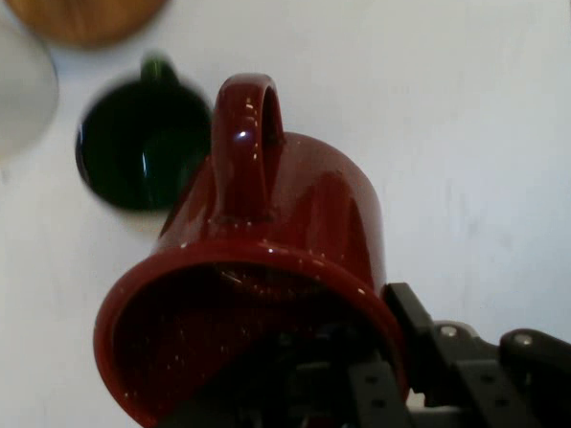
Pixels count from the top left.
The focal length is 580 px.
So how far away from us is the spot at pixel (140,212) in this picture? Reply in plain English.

Measured from the camera, the spot at pixel (140,212) is 0.390 meters away.

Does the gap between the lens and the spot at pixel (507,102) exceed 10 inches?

Yes

